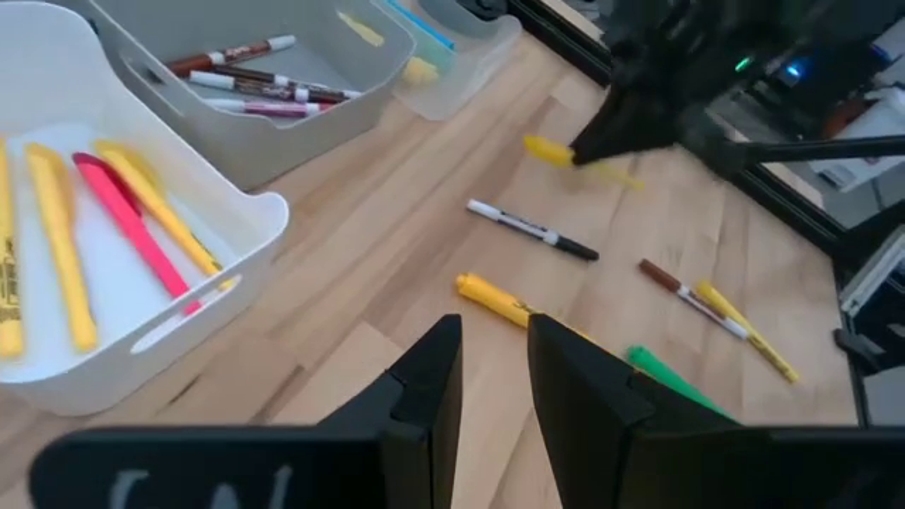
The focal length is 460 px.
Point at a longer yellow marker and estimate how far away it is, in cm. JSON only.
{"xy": [10, 313], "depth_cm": 22.9}
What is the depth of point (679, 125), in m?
0.33
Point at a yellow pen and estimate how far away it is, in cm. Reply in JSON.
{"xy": [711, 296], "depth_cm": 47.9}
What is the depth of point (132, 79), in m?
0.29
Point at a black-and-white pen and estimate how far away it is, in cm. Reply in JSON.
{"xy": [491, 212], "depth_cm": 41.5}
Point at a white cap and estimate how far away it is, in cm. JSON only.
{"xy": [221, 82], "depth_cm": 36.4}
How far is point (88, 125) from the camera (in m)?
0.30
